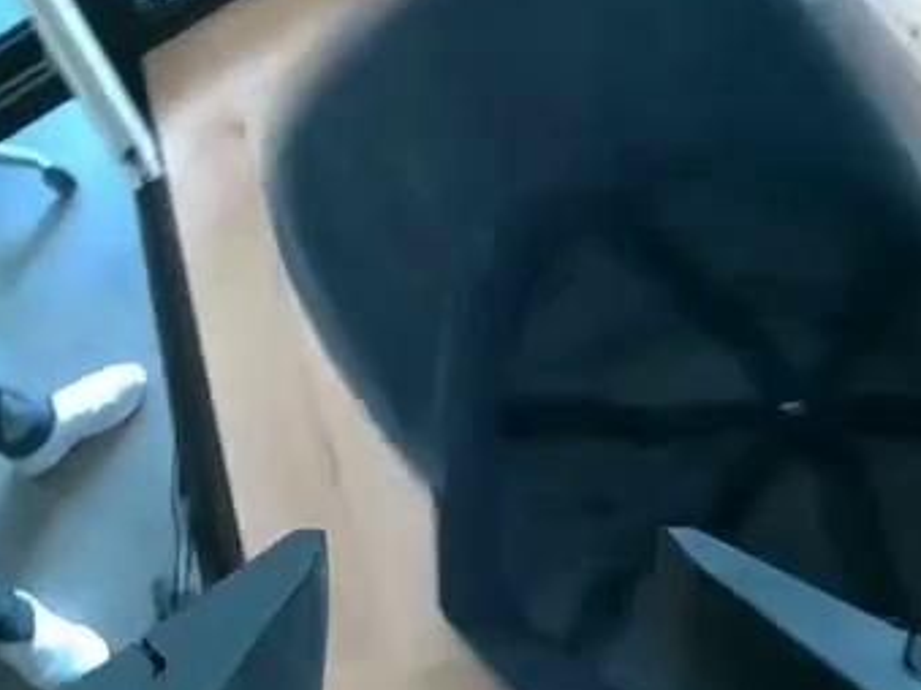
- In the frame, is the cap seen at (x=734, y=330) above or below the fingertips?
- In the frame, the cap seen at (x=734, y=330) is above the fingertips.
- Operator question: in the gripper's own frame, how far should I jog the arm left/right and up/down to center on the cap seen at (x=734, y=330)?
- Move the gripper 106 mm to the right and 30 mm down.
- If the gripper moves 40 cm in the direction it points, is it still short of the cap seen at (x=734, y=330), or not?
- No
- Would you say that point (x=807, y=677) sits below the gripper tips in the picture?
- Yes.
